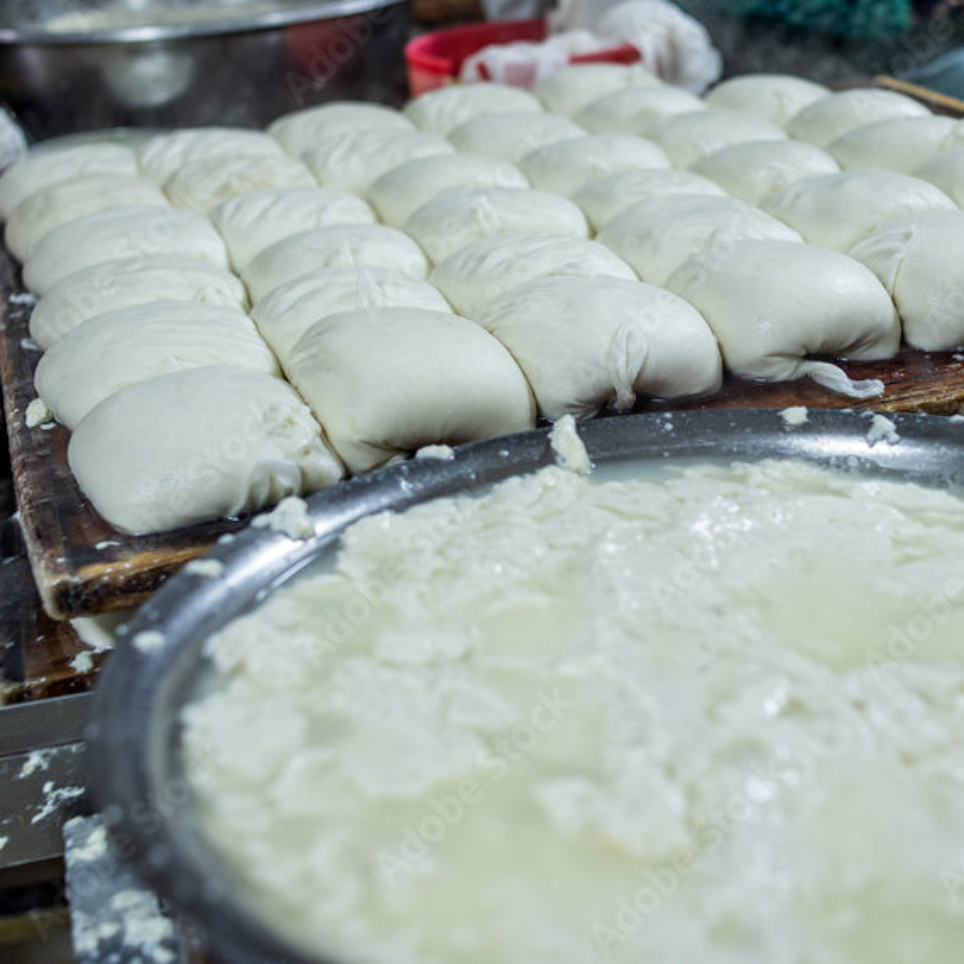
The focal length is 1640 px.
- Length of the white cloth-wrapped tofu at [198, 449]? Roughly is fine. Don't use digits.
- twelve centimetres
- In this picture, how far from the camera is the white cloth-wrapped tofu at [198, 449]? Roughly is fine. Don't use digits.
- seventy-seven centimetres
